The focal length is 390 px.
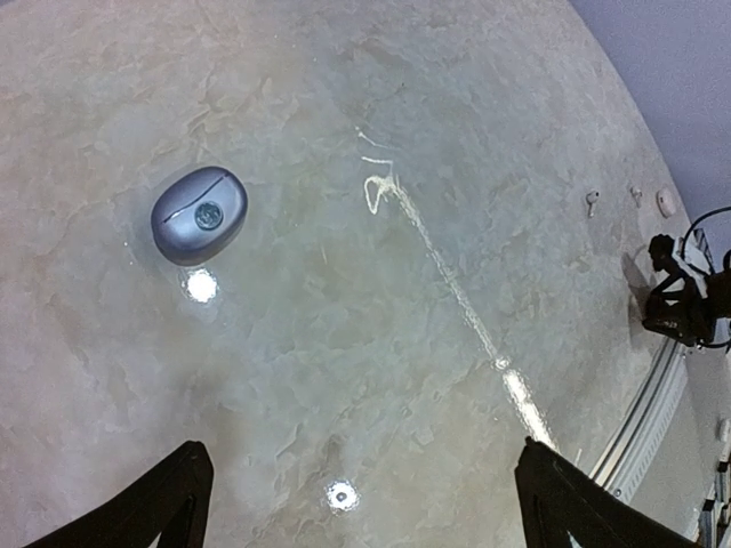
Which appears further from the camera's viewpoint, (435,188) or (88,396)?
(435,188)

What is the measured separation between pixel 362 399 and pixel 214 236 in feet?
0.48

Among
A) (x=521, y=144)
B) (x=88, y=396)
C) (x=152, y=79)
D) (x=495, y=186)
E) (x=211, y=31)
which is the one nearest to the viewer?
(x=88, y=396)

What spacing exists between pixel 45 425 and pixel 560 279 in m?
0.45

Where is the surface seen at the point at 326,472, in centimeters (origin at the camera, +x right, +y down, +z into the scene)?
(-2.5, 13.8, 24.0)

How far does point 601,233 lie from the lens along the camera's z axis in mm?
417

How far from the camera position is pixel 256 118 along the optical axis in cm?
26.5

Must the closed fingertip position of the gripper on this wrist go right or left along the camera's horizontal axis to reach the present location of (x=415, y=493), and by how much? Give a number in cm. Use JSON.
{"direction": "right", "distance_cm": 4.0}

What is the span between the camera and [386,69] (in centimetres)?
32.4

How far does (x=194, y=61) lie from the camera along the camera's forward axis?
0.25m

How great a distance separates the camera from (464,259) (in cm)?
31.7

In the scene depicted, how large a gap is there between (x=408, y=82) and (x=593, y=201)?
0.888 feet

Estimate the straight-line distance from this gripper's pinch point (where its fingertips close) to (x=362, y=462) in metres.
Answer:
0.18

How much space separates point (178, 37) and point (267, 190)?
155 millimetres

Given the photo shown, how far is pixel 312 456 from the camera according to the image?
0.24 metres

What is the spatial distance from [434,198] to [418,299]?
0.09m

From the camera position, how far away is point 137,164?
225 millimetres

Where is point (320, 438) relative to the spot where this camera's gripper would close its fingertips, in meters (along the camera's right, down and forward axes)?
(-0.028, 0.061, 0.150)

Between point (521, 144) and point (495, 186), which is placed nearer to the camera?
point (495, 186)

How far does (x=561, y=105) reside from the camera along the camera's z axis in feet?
1.44

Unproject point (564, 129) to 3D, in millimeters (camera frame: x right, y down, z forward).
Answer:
(257, -177, 427)

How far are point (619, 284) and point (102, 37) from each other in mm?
601

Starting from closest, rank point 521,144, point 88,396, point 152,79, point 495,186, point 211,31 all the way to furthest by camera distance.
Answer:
1. point 88,396
2. point 152,79
3. point 211,31
4. point 495,186
5. point 521,144

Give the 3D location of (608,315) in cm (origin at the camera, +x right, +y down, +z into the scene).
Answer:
(29.0, 5.5, 39.5)

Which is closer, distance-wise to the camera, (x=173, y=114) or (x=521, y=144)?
(x=173, y=114)

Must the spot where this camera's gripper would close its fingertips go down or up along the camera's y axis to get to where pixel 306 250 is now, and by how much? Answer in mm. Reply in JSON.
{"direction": "up", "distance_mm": 65}

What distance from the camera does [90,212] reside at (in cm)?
20.8
